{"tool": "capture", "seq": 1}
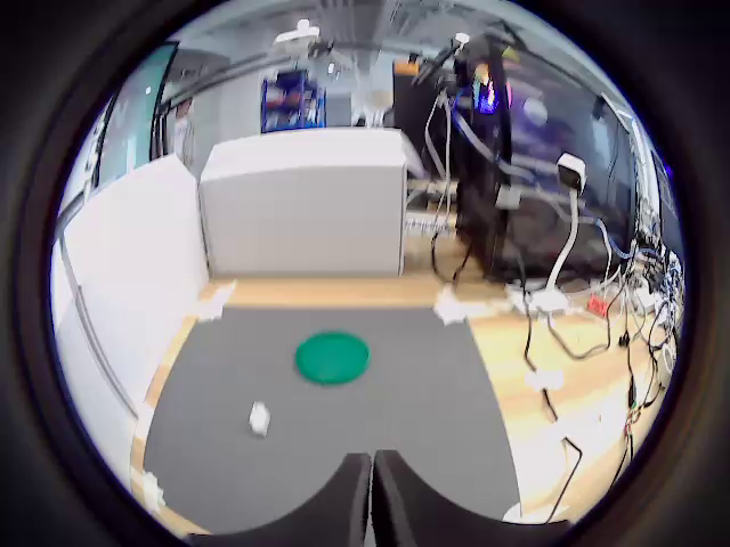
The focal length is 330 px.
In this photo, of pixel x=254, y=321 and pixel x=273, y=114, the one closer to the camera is pixel x=254, y=321.
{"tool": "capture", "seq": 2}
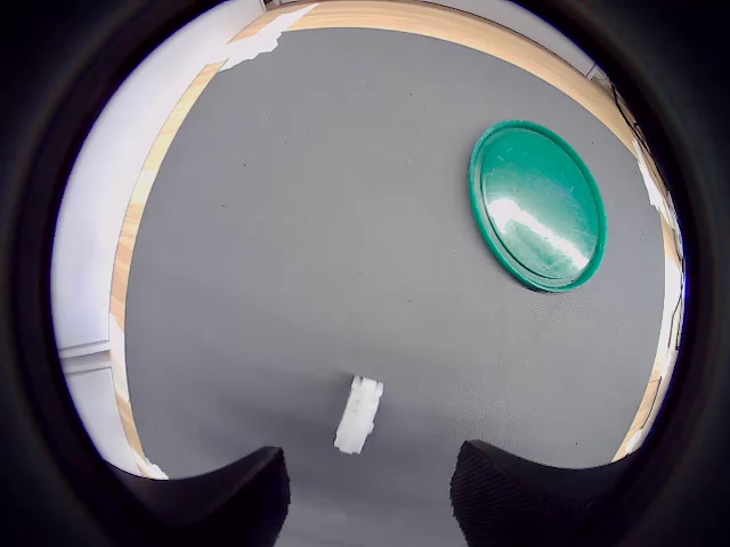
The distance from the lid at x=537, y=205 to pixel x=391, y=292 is 7.7 cm.
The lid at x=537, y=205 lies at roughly 12.1 cm from the camera.
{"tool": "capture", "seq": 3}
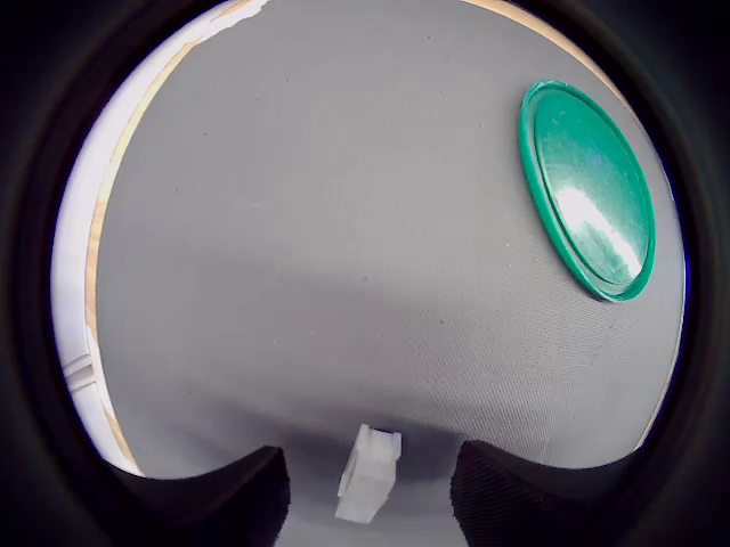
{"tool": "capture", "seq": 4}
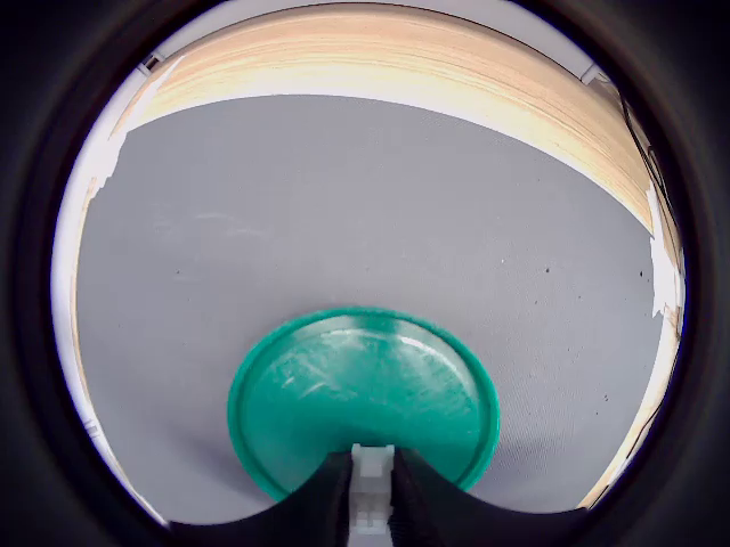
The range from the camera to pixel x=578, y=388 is 8.5 cm.
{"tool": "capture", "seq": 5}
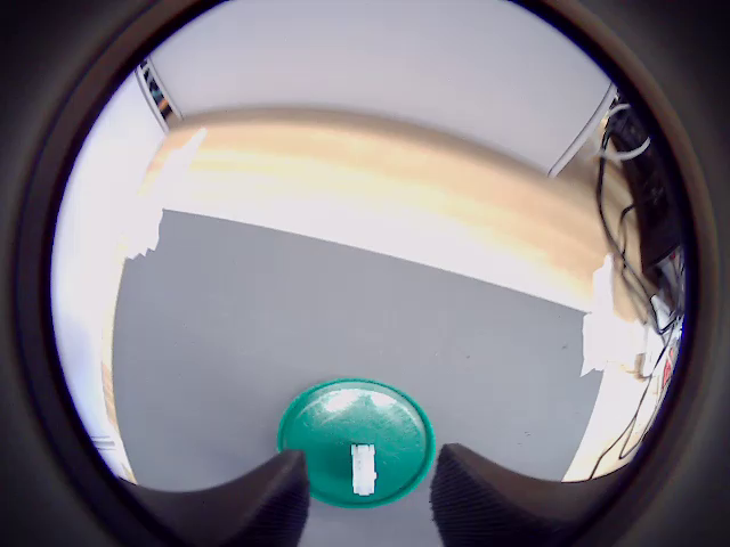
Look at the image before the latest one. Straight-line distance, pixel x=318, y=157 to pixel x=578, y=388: 12.4 cm.
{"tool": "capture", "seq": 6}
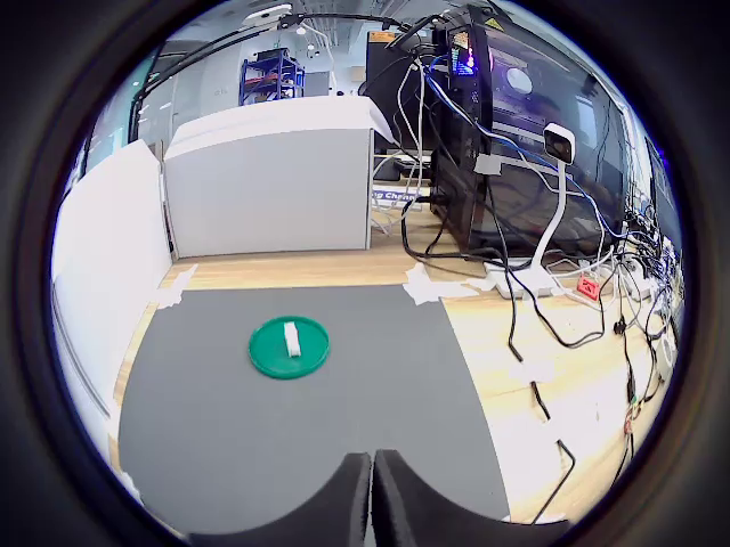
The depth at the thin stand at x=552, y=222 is 39.7 cm.
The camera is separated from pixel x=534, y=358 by 30.1 cm.
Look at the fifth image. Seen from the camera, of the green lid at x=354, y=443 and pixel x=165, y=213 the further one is pixel x=165, y=213.
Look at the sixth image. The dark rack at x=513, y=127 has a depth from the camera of 35.5 cm.
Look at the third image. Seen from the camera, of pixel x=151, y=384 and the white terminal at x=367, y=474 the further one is pixel x=151, y=384.
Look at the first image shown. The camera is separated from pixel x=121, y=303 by 24.7 cm.
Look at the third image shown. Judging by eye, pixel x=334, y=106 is 8.0 cm from the camera.
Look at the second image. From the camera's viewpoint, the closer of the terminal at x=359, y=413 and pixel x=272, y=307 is the terminal at x=359, y=413.
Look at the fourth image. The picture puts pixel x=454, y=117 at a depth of 9.2 cm.
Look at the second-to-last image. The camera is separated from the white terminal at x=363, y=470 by 13.6 cm.
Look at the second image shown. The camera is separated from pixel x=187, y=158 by 13.7 cm.
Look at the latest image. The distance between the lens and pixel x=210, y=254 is 47.6 cm.
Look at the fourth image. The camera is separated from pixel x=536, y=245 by 8.9 cm.
